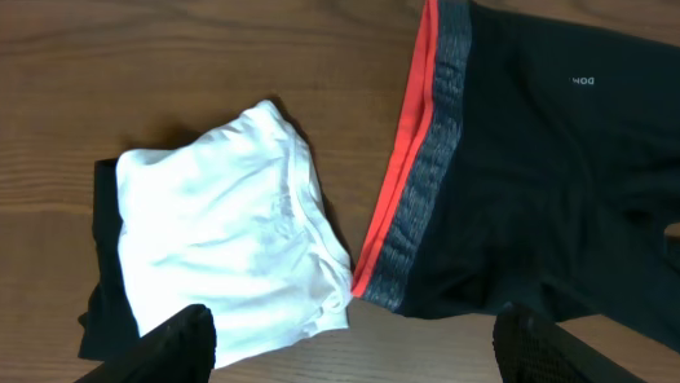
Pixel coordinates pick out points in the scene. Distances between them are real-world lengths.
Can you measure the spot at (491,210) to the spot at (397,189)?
101 mm
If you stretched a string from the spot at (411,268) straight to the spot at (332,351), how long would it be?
118 mm
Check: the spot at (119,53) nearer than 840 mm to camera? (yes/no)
Yes
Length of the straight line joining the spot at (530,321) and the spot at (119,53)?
570 mm
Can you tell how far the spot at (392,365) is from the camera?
432 mm
